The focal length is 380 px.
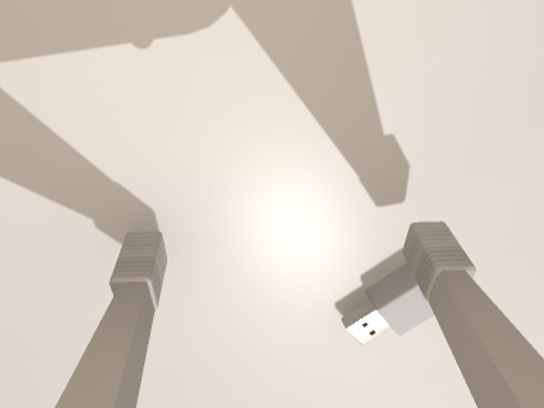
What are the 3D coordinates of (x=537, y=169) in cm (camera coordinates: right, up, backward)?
(8.0, 1.1, -11.9)

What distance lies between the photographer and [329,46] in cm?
8.8

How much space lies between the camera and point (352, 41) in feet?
0.290

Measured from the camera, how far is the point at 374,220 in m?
0.116

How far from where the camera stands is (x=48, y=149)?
86mm

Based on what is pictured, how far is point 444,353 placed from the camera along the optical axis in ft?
0.512

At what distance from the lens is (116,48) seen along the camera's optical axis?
3.09 inches

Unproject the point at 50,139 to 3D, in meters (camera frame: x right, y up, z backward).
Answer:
(-0.052, 0.015, -0.085)

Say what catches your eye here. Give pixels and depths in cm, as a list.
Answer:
- plug (388, 308): 12.2 cm

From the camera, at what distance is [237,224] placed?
0.351 ft

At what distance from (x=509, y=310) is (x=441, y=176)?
0.240ft

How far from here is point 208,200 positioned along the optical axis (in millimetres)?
101
